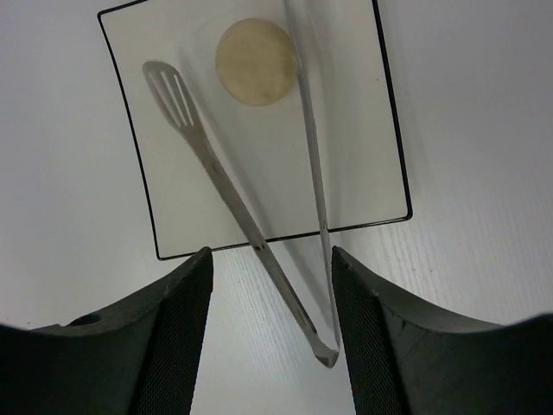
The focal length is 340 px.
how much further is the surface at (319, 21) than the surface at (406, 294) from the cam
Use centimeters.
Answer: ~16.4cm.
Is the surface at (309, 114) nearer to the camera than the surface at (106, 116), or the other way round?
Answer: The surface at (309, 114).
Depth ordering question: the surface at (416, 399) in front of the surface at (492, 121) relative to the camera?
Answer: Yes.
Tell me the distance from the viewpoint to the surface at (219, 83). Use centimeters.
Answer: ~27.9cm.
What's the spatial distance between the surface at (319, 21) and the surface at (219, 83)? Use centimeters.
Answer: ~9.2cm.
